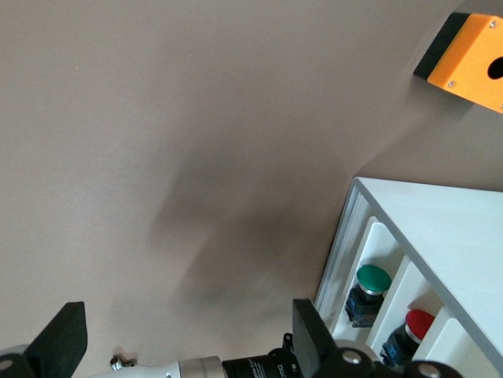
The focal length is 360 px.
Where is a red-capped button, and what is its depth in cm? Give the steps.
Position in the image: (413, 326)
Edges: (411, 333), (424, 310)
Size in pixels = sqrt((424 - 411)**2 + (333 - 310)**2) = 26 px
Actual size ~ 3.0 cm
Distance = focal length * actual size / size in pixels = 360 * 3.0 / 26 = 41.5 cm
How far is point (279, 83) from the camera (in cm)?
41.2
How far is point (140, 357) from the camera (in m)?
0.663
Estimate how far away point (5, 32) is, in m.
0.386
